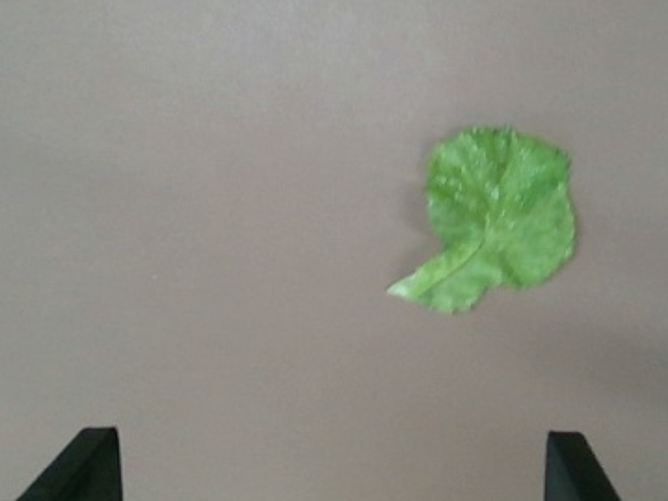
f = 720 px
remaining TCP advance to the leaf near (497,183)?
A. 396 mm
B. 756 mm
A. 396 mm
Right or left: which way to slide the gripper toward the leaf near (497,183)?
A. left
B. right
B. right
